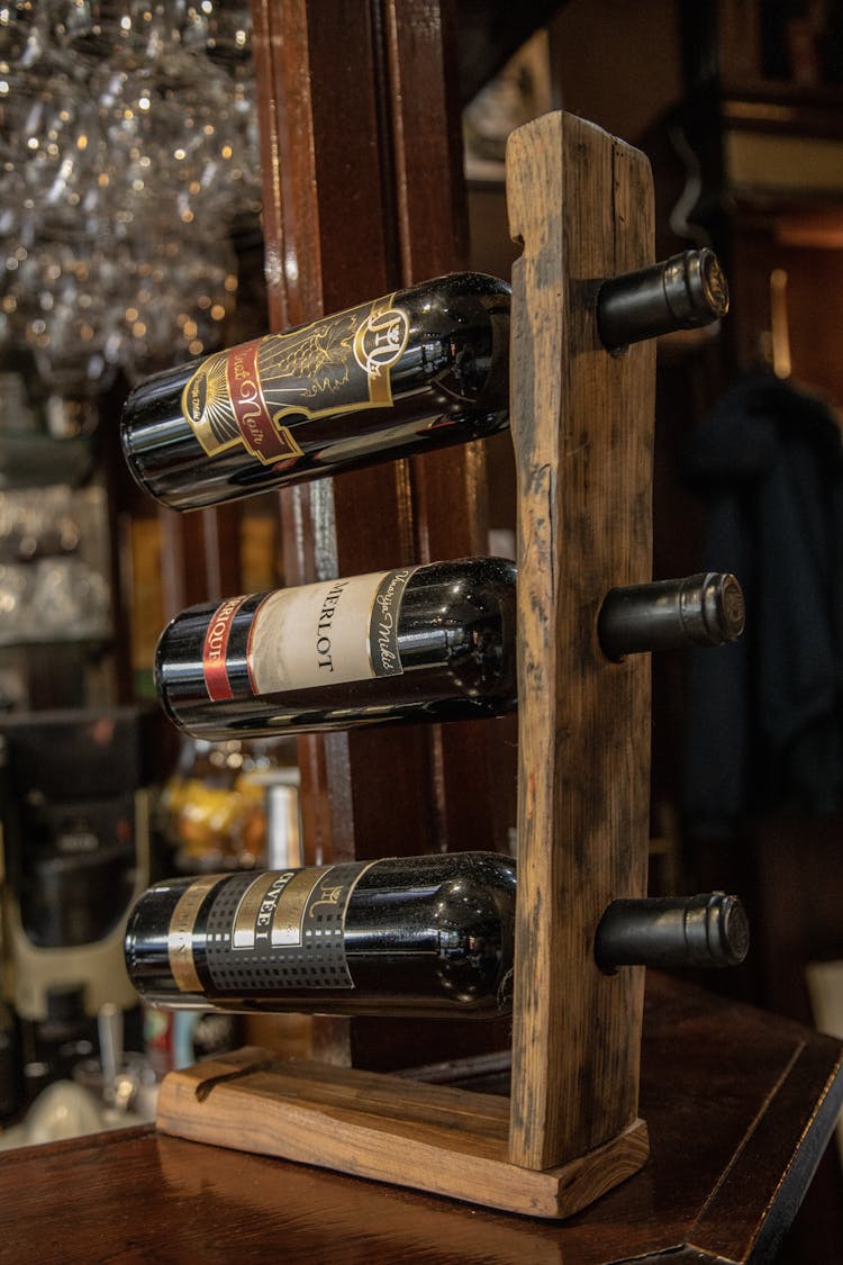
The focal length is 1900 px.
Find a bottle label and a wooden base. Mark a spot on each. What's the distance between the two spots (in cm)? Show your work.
Bottle label: pixel (293, 380), depth: about 84.7 cm
Wooden base: pixel (384, 1131), depth: about 83.9 cm
Difference in the image plane: about 33.5 cm
Depth difference = 84.7 - 83.9 = 0.8 cm
Distance = sqrt(difference in the image plane^2 + depth difference^2) = sqrt(33.5^2 + 0.8^2) = 33.5 cm
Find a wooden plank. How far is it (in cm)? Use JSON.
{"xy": [560, 623], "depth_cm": 78.2}
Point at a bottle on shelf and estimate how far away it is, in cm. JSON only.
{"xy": [373, 939], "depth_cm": 83.6}
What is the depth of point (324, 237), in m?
1.006
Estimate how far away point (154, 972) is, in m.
0.917
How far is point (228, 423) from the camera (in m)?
0.870
